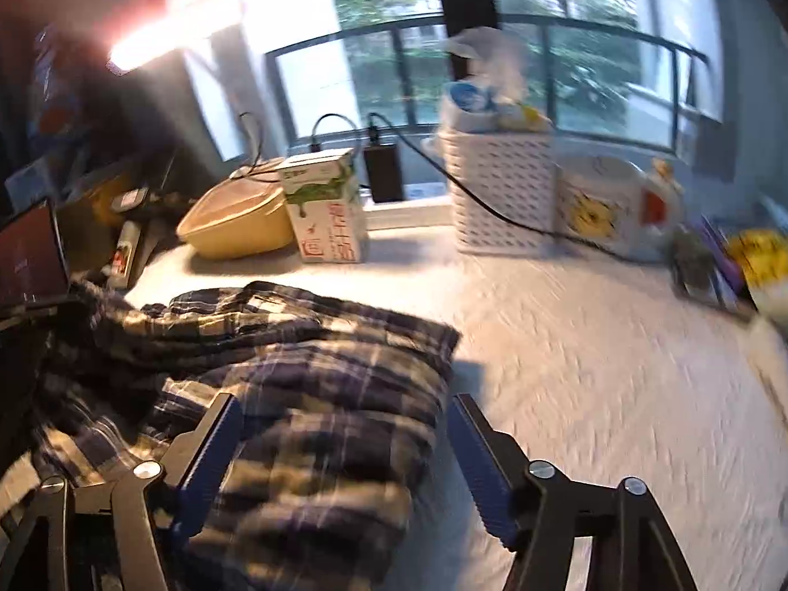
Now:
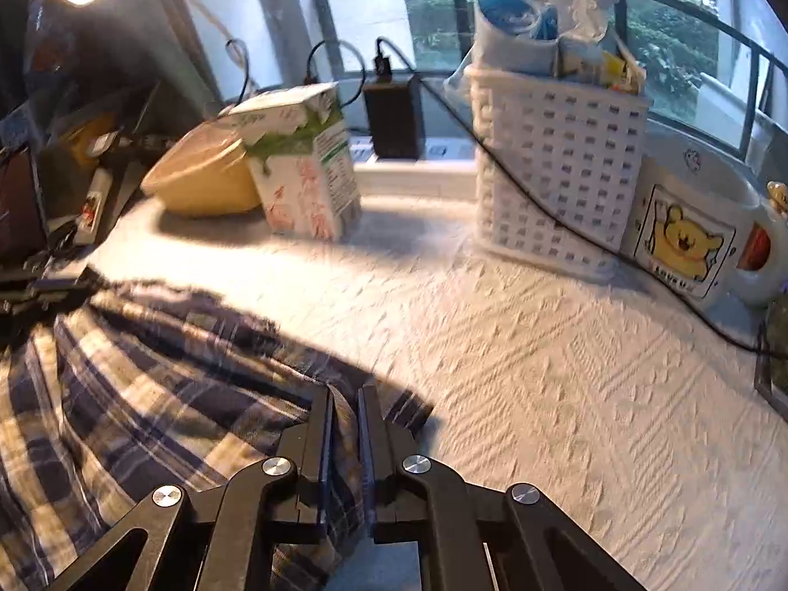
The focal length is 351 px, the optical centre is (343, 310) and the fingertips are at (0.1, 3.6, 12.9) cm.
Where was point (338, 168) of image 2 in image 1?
[355, 208]
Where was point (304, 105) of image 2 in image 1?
[337, 162]
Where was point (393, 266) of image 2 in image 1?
[404, 270]
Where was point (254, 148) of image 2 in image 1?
[294, 196]
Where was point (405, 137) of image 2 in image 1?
[393, 185]
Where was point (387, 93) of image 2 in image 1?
[379, 153]
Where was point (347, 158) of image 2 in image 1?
[359, 202]
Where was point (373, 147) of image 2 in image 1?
[371, 194]
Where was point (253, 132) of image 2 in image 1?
[293, 183]
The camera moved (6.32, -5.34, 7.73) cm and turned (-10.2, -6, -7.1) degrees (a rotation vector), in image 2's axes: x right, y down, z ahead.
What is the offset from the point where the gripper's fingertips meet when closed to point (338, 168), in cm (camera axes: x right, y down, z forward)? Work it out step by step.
In image 1: (355, 208)
Lens distortion: small
Corrected for the turn = (355, 208) rotated by (10.2, 6, 7.1) degrees = (412, 139)
Disparity in x = 412 - 338 = 74 px
Pixels from centre = 412 - 343 = 69 px
Depth = (focal length * move right - pixels from centre * move ahead) / disparity = (351 * 6.32 - 69 * 7.73) / 74 = (2218.32 - 533.37) / 74 = 1684.95 / 74 = 22.8 cm
Right of the camera ≈ -0.3 cm
Down from the camera ≈ -9.8 cm
Offset = (right, down, depth) - fingertips = (-0.3, -9.8, 22.8) - (0.1, 3.6, 12.9) = (-0.4, -13.4, 9.9) cm
Between the fingers? no
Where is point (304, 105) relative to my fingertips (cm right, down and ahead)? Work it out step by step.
In image 1: (337, 162)
Lens distortion: significant, but it mostly cancels in the depth
Corrected for the turn = (337, 162) rotated by (10.2, 6, 7.1) degrees = (400, 83)
Disparity in x = 400 - 304 = 96 px
Pixels from centre = 400 - 343 = 57 px
Depth = (focal length * move right - pixels from centre * move ahead) / disparity = (351 * 6.32 - 57 * 7.73) / 96 = (2218.32 - 440.61) / 96 = 1777.71 / 96 = 18.5 cm
Right of the camera ≈ -2.3 cm
Down from the camera ≈ -12.4 cm
Offset = (right, down, depth) - fingertips = (-2.3, -12.4, 18.5) - (0.1, 3.6, 12.9) = (-2.4, -16.0, 5.6) cm
Between the fingers? no
